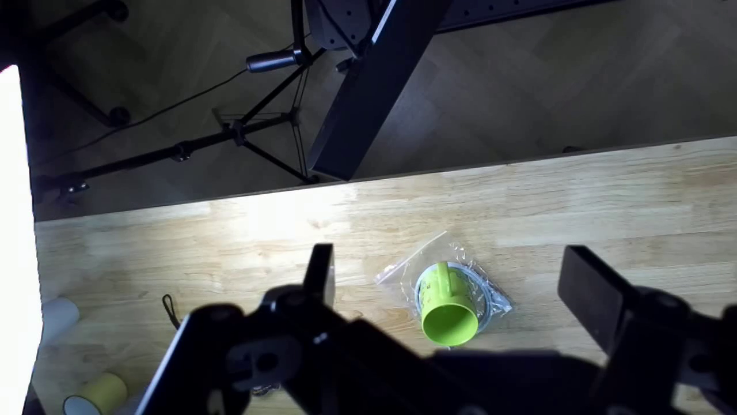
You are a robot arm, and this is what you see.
nearer the camera? the spot at 217,109 or the table at 622,202
Return JSON. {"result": "table at 622,202"}
Need depth of the spot at 557,241 from the camera. Report lengths in inches. Return JSON. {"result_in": 26.5}
I'd like to know which is nearer the camera: the green cup at 454,293 or the spot at 259,151. Return JSON. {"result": "green cup at 454,293"}
Estimate depth: the spot at 144,147. Report lengths in inches. Return JSON. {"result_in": 62.7}
